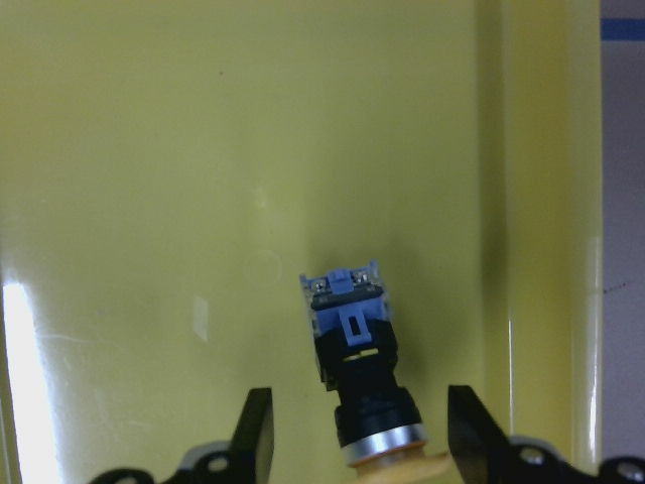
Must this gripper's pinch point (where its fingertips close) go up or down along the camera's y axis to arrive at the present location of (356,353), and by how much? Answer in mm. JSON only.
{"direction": "up", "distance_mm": 20}

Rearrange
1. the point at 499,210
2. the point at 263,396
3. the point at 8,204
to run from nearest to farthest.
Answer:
1. the point at 263,396
2. the point at 8,204
3. the point at 499,210

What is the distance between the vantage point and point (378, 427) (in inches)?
5.72

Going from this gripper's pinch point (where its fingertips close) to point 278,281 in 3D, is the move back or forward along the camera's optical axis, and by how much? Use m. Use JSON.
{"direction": "forward", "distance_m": 0.036}

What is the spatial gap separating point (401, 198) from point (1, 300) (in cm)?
16.6

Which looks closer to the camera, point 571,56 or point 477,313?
point 571,56

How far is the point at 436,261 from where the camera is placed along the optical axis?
0.20 m

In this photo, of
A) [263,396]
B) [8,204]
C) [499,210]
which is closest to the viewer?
[263,396]

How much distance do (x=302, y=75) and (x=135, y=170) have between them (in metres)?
0.08

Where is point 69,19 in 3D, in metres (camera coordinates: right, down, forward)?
(-0.098, -0.085, 0.178)

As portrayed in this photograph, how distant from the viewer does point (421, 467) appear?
146 mm

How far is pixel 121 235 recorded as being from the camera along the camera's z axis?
186 millimetres

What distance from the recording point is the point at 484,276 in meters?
0.21

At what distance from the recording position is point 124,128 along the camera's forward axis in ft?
0.60

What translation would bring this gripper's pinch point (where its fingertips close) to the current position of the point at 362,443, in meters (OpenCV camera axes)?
(0.000, 0.004, -0.015)

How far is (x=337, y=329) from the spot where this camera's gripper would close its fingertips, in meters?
0.03

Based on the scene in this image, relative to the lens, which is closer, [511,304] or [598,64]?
[598,64]

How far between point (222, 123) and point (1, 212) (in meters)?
0.09

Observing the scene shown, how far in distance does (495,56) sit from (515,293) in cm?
10.3

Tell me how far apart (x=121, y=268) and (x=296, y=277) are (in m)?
0.07

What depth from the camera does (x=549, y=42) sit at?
0.19 m

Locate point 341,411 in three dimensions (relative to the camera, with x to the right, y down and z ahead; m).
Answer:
(0.005, 0.056, 0.154)

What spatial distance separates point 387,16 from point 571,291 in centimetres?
13.5

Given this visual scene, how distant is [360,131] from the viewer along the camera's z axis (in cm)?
19.6

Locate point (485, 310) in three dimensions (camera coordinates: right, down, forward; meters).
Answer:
(0.071, 0.030, 0.209)

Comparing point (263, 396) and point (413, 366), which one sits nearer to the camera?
point (263, 396)

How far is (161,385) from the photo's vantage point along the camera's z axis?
19.3 centimetres
